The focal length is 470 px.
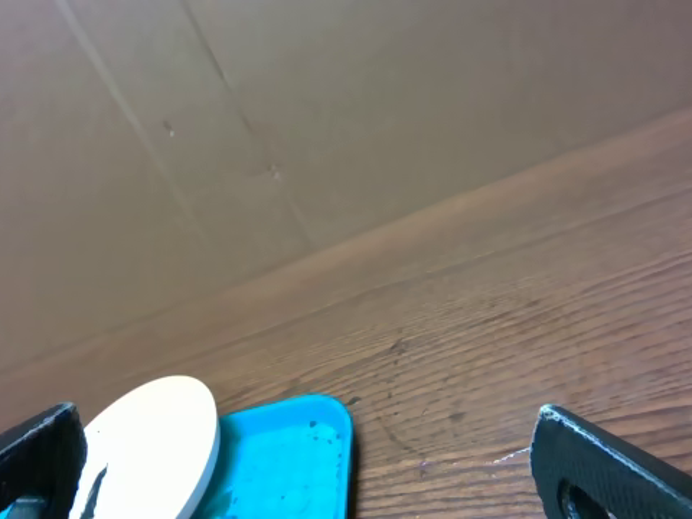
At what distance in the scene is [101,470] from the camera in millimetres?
399

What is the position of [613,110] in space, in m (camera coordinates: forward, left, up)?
(0.551, -0.300, 0.169)

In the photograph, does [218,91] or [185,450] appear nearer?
[185,450]

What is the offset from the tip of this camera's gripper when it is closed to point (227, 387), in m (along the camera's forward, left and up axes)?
(0.370, 0.112, -0.094)

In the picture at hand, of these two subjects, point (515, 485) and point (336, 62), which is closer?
point (515, 485)

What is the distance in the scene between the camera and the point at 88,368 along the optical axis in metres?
0.66

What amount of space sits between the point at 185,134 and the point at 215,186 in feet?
0.26

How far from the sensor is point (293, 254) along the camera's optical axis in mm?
665

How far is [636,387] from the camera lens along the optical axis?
0.28m

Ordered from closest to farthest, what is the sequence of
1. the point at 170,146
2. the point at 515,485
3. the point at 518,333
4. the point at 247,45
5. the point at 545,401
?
1. the point at 515,485
2. the point at 545,401
3. the point at 518,333
4. the point at 247,45
5. the point at 170,146

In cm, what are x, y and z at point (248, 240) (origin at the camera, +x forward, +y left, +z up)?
(65.9, 14.0, 2.8)

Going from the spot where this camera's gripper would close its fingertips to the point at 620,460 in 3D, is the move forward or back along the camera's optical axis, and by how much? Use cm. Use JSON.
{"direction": "back", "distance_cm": 2.2}

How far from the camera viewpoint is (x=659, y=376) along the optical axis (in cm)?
28.4

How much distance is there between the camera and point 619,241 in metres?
0.40

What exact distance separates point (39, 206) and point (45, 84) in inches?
7.24

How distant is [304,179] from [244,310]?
7.41 inches

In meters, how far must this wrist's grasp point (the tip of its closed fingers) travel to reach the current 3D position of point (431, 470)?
0.23

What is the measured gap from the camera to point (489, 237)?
0.49 m

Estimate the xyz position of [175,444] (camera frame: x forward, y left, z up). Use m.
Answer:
(0.394, 0.149, -0.161)

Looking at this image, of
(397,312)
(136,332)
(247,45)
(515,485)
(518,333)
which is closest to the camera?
(515,485)

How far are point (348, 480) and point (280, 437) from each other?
8.8 cm

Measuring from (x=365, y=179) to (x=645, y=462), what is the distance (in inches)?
21.73

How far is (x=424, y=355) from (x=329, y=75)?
34.8 centimetres

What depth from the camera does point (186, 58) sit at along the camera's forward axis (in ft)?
1.80

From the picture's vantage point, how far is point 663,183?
1.444ft

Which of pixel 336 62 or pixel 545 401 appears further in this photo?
pixel 336 62

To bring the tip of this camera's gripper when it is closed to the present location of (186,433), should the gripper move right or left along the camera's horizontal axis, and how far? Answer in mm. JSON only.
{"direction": "left", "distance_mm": 129}
